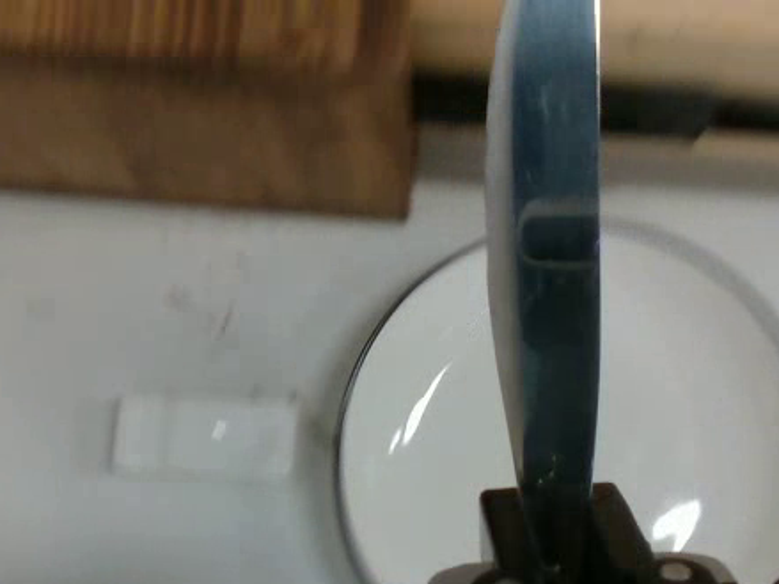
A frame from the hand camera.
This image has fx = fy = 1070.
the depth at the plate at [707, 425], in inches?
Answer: About 17.5in.
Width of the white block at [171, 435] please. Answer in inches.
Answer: About 1.3in.
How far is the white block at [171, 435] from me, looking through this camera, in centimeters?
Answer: About 43.4cm.
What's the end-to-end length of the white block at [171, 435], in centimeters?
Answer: About 7.4cm.
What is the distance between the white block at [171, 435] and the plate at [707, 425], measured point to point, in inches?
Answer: About 8.7in.
